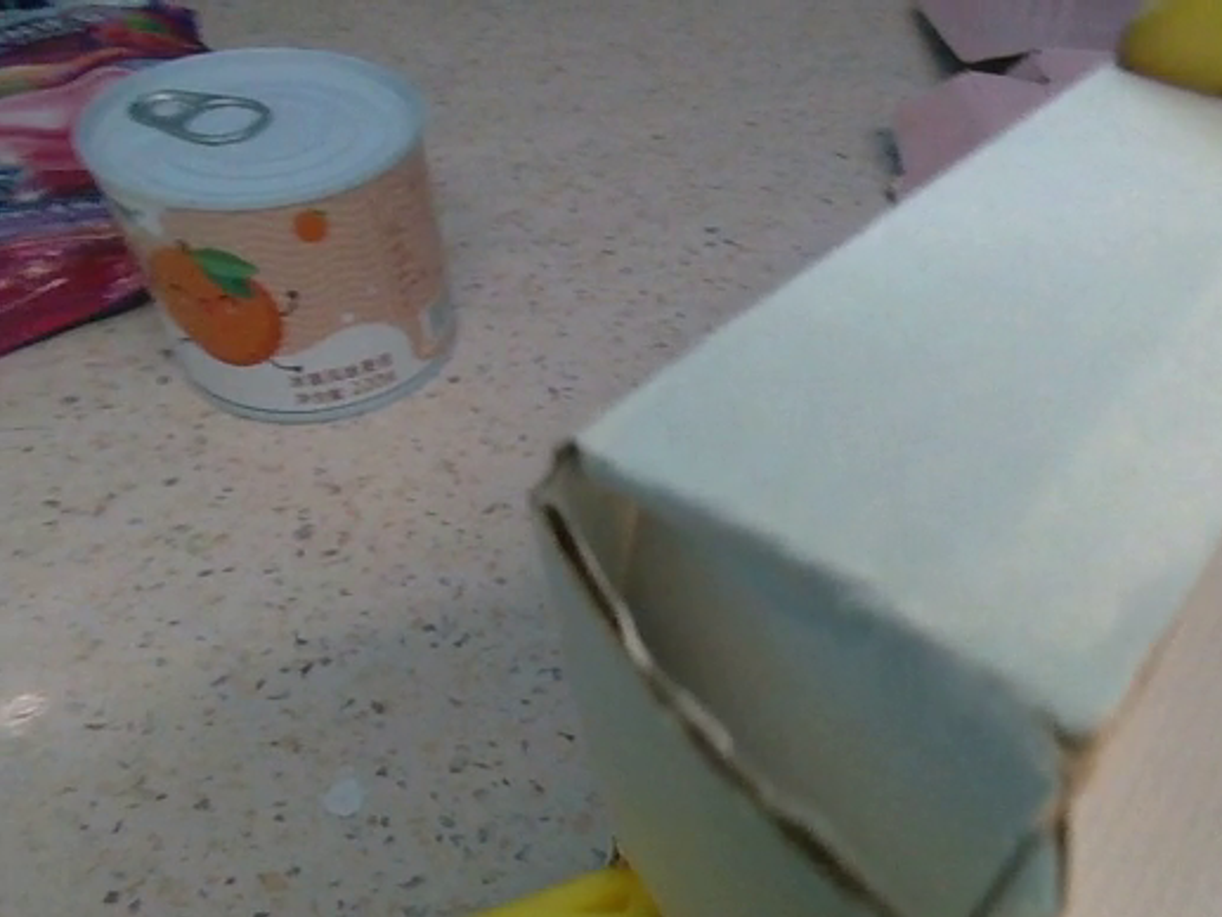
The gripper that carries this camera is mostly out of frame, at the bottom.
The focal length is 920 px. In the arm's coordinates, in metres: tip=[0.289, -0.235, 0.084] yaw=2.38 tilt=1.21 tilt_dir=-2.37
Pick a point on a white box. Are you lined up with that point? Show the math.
White box: pixel (993, 497)
Spot straight below the gripper: (745, 904)
Gap right in the picture ≈ 0.006 m
Gap up in the picture ≈ -0.006 m (as if seen from straight overhead; perspective puts the point's pixel above the landing spot)
Picture right, in the arm's axes = (cos(yaw), sin(yaw)) = (cos(2.38), sin(2.38)) = (-0.724, 0.690)
Picture up, in the arm's axes = (-sin(yaw), cos(yaw)) = (-0.690, -0.724)
Move = gap right × picture right + gap up × picture up = 0.006 × (-0.724, 0.690) + (-0.006) × (-0.690, -0.724) = (0.000, 0.008) m
Goal = tip + move = (0.289, -0.235) + (0.000, 0.008) = (0.289, -0.227) m
Distance to move = √(0.000² + 0.008²) = 0.008 m
Lined up (within 0.02 m)? 0.008 < 0.02, so yes
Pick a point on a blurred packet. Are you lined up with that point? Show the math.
Blurred packet: pixel (36, 237)
Spot straight below the gripper: (745, 904)
Gap right in the picture ≈ -0.188 m
Gap up in the picture ≈ 0.188 m
Picture right, in the arm's axes = (cos(yaw), sin(yaw)) = (cos(2.38), sin(2.38)) = (-0.724, 0.690)
Picture up, in the arm's axes = (-sin(yaw), cos(yaw)) = (-0.690, -0.724)
Move = gap right × picture right + gap up × picture up = -0.188 × (-0.724, 0.690) + 0.188 × (-0.690, -0.724) = (0.006, -0.266) m
Goal = tip + move = (0.289, -0.235) + (0.006, -0.266) = (0.295, -0.501) m
Distance to move = √(0.006² + (-0.266)²) = 0.266 m
Lined up (within 0.02 m)? 0.266 ≥ 0.02, so no
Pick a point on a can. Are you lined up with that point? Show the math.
Can: pixel (273, 225)
Spot straight below the gripper: (745, 904)
Gap right in the picture ≈ -0.103 m
Gap up in the picture ≈ 0.149 m
Picture right, in the arm's axes = (cos(yaw), sin(yaw)) = (cos(2.38), sin(2.38)) = (-0.724, 0.690)
Picture up, in the arm's axes = (-sin(yaw), cos(yaw)) = (-0.690, -0.724)
Move = gap right × picture right + gap up × picture up = -0.103 × (-0.724, 0.690) + 0.149 × (-0.690, -0.724) = (-0.028, -0.179) m
Goal = tip + move = (0.289, -0.235) + (-0.028, -0.179) = (0.261, -0.414) m
Distance to move = √((-0.028)² + (-0.179)²) = 0.181 m
Lined up (within 0.02 m)? 0.181 ≥ 0.02, so no
